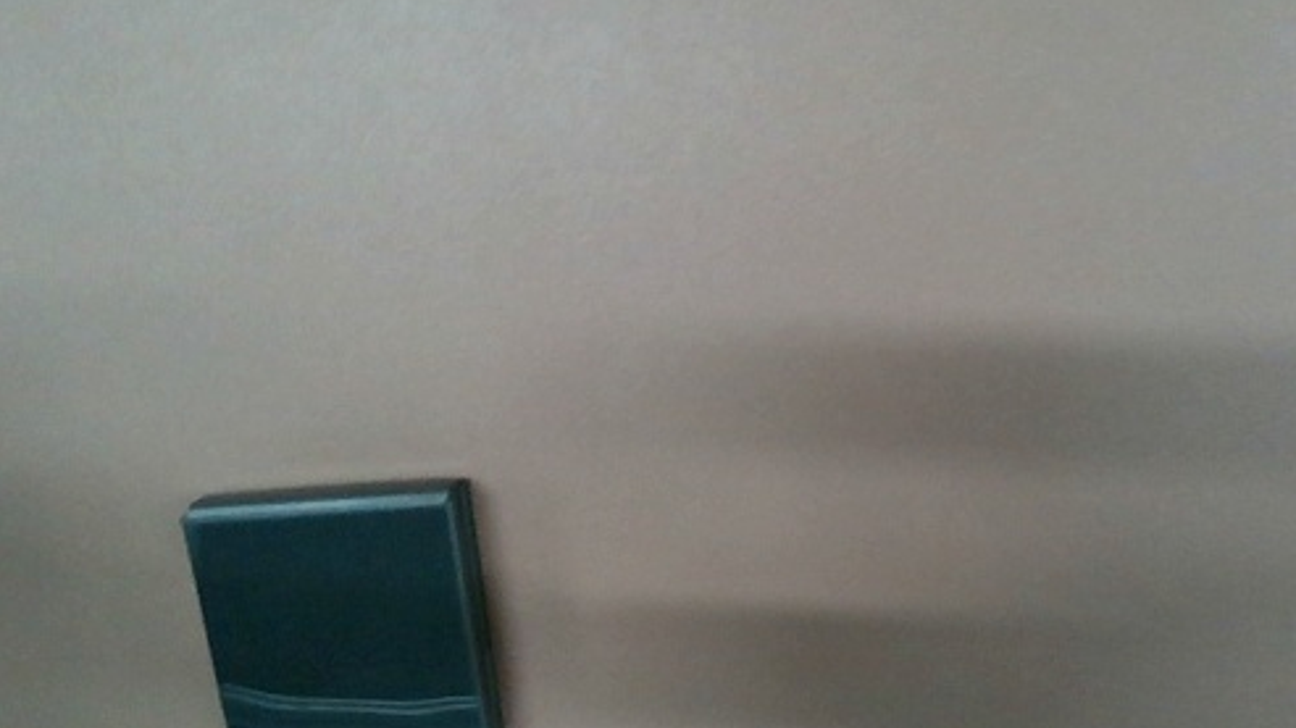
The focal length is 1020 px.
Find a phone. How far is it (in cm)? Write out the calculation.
Position in the image: (345, 634)
Edges: (211, 651), (489, 629)
Apparent size = √((489 − 211)² + (651 − 629)²) = 279 px
True size ≈ 7.4 cm
Depth = focal length × true size ÷ apparent size = 1020 × 7.4 ÷ 279 = 27.1 cm
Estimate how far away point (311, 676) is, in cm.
26.8
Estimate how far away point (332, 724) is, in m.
0.271
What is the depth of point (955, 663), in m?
0.274
